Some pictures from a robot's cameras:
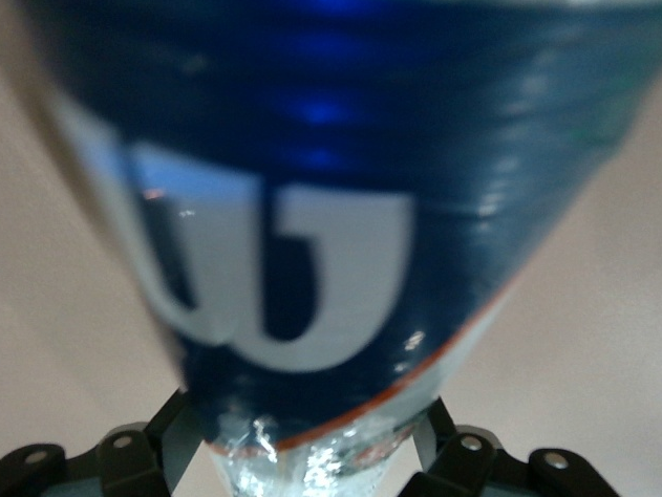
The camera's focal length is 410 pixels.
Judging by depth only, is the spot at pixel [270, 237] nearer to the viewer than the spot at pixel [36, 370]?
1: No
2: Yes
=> 2
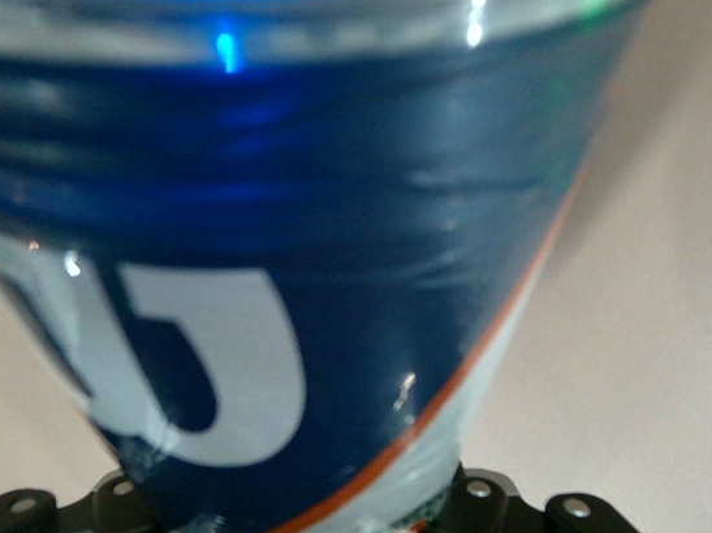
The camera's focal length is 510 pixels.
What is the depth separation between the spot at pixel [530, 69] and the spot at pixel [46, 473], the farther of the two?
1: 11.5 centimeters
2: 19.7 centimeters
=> 1
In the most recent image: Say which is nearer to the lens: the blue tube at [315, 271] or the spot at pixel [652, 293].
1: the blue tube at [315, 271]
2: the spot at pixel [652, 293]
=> 1
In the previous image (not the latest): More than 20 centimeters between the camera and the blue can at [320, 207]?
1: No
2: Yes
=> 1
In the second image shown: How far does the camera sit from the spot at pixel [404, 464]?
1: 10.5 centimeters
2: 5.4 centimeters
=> 1
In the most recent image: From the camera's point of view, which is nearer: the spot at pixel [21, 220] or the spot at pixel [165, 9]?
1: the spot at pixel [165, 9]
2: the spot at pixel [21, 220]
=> 1
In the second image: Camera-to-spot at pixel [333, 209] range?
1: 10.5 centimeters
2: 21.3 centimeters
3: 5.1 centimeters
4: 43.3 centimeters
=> 1
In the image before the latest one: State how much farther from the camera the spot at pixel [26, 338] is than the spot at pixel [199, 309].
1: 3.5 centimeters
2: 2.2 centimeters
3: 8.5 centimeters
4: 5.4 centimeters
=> 2
